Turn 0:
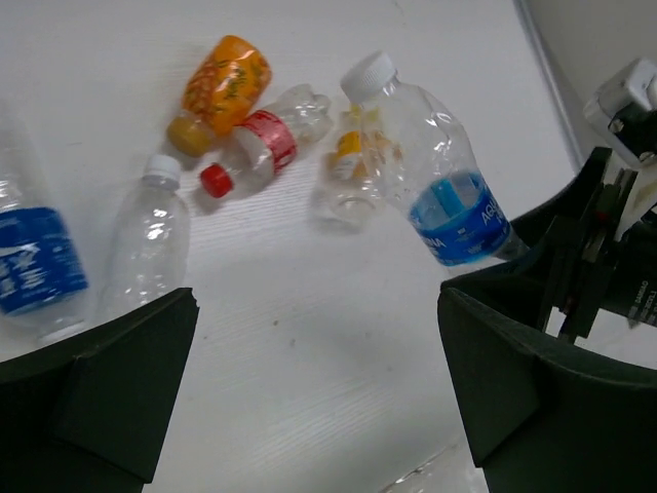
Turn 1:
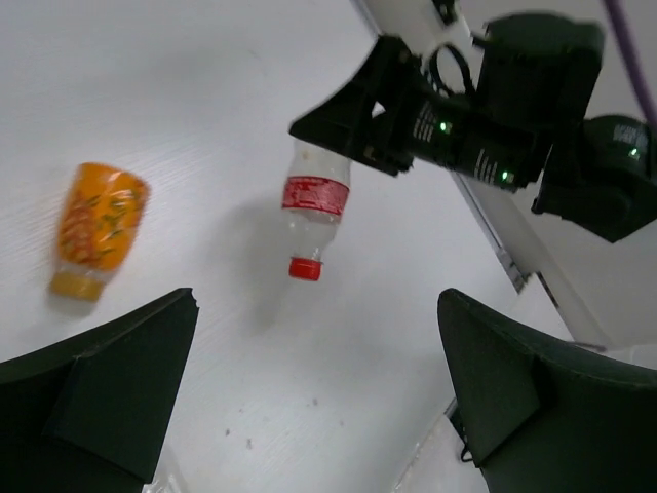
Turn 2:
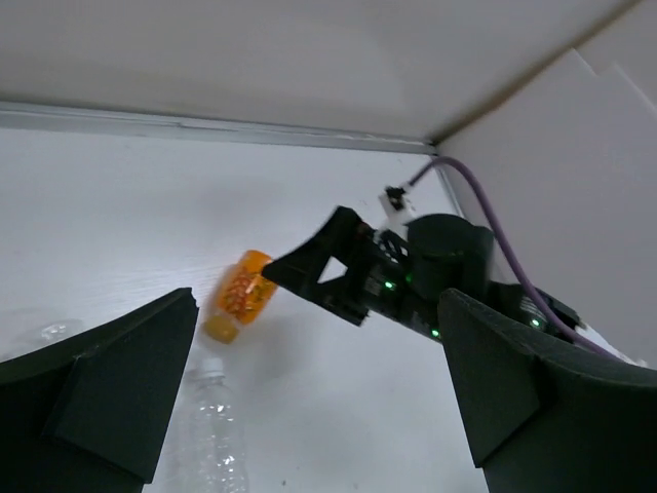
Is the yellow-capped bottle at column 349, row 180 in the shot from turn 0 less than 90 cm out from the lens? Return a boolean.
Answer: true
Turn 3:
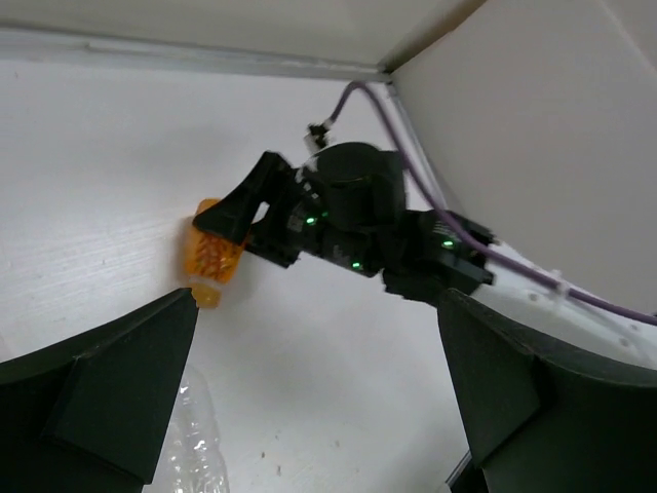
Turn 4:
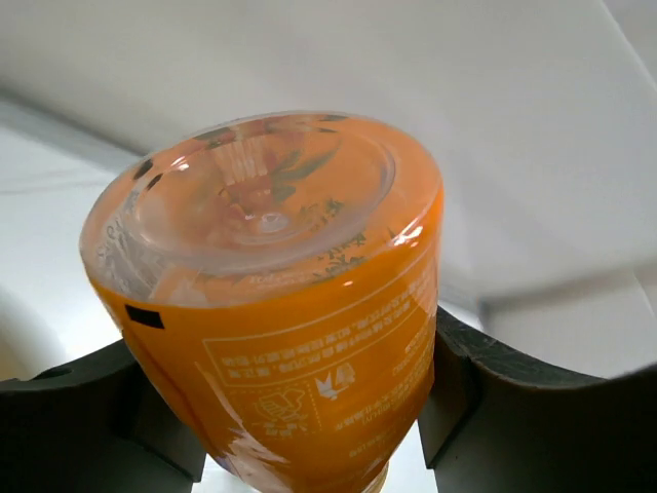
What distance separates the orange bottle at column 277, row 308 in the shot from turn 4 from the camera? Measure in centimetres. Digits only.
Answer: 5.9
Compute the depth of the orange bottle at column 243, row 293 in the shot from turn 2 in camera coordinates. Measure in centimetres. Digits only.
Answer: 48.8
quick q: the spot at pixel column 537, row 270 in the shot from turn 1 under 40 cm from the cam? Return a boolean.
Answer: false
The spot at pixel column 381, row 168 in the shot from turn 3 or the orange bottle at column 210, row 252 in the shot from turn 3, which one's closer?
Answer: spot at pixel column 381, row 168 in the shot from turn 3
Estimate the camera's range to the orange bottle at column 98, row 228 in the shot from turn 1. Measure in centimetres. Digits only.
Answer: 33.3
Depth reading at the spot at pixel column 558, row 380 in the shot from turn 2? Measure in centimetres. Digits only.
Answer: 7.0
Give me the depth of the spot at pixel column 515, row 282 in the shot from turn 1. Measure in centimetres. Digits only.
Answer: 78.8
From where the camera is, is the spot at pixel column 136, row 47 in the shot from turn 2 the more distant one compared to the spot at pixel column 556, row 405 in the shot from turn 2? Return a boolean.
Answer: true
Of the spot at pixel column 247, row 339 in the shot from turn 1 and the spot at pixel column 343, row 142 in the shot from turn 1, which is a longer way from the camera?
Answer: spot at pixel column 247, row 339 in the shot from turn 1
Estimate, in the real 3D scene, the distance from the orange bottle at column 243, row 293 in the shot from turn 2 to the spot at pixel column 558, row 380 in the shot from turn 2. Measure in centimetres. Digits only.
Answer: 44.4
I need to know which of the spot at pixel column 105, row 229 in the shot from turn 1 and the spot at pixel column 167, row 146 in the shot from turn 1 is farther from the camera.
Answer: spot at pixel column 167, row 146 in the shot from turn 1
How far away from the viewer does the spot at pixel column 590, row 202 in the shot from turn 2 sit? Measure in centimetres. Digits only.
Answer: 77.7
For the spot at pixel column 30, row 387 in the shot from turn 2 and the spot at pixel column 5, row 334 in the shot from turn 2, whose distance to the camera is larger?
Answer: spot at pixel column 5, row 334 in the shot from turn 2
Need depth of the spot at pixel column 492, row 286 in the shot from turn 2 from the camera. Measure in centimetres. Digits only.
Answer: 36.4
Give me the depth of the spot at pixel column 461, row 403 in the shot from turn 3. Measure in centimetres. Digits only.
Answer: 12.4
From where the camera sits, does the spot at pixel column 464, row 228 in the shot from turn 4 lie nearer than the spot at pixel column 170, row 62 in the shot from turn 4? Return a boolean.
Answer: false
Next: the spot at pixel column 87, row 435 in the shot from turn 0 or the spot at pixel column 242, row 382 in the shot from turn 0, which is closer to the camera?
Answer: spot at pixel column 87, row 435 in the shot from turn 0
